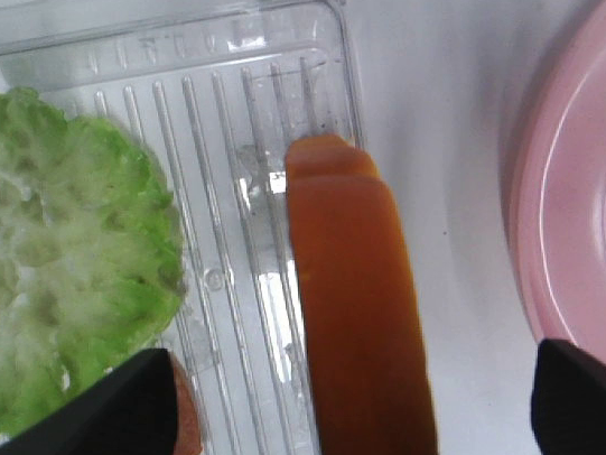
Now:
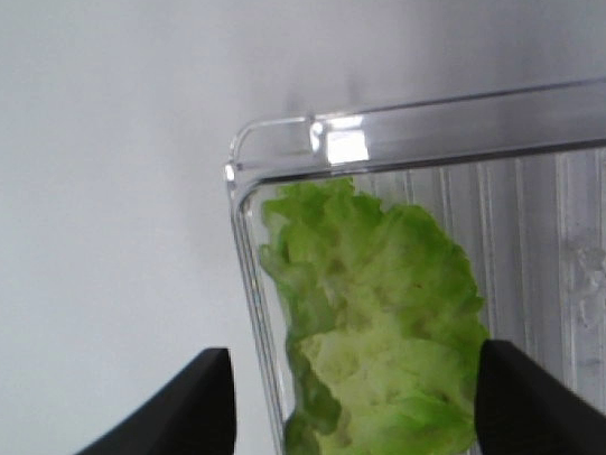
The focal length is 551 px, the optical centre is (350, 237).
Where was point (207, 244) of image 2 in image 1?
out of view
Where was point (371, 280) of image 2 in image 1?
[64, 180]
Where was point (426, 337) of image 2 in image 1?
[121, 229]
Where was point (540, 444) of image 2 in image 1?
on the gripper
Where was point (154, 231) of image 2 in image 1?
out of view
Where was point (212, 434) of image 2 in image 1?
on the gripper
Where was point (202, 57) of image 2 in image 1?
out of view
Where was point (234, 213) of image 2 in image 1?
out of view
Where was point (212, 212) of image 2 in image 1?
out of view
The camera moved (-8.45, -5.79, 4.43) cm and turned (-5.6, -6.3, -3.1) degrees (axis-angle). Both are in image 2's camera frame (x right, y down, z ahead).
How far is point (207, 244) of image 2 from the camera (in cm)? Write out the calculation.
Match in image 1: out of view, so can't triangulate
Estimated depth ≈ 17.8 cm
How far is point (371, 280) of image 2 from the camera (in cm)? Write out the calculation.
Match in image 1: (64, 180)
Lens distortion: small
Corrected for the turn = (64, 180) rotated by (5.6, 6.3, 3.1) degrees = (138, 116)
Shift in x = 138 - 371 = -233 px
Pixels from centre = 138 - 350 = -212 px
Depth = (focal length · move right - pixels from centre · move ahead) / shift = (551 · (-8.45) - (-212) · 4.43) / (-233) = (-4655.95 - (-939.16)) / (-233) = -3716.79 / (-233) = 16.0 cm
